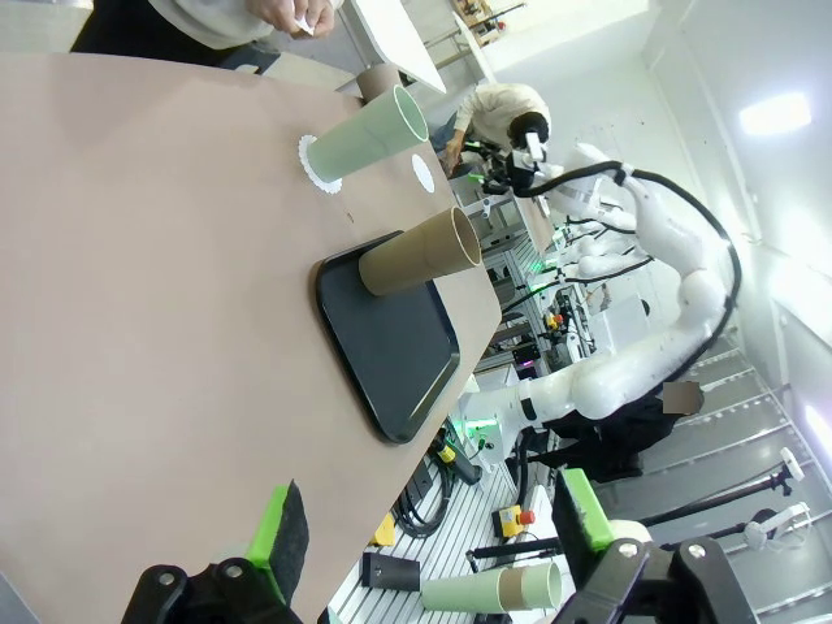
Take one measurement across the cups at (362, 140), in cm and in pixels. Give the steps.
Actual span ~ 18.6 cm
Edges: (306, 172), (420, 108)
Span in pixels = sqrt((420 - 306)**2 + (172 - 108)**2) = 131 px
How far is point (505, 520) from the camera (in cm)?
114.2
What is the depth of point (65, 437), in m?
0.251
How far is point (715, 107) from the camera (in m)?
3.075
